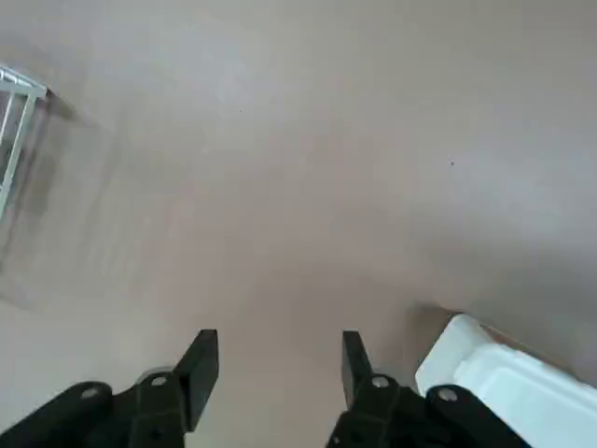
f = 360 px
Operator: Could you tell me the side and height adjustment to line the gripper up with the white preservation box located at (544, 403)? Reply in plain English.
Robot: Jog 29.0 cm right and 18.6 cm down.
Operator: Let me know the depth of the white preservation box located at (544, 403). Reply in plain English.
Robot: The white preservation box located at (544, 403) sits about 42.0 cm away.
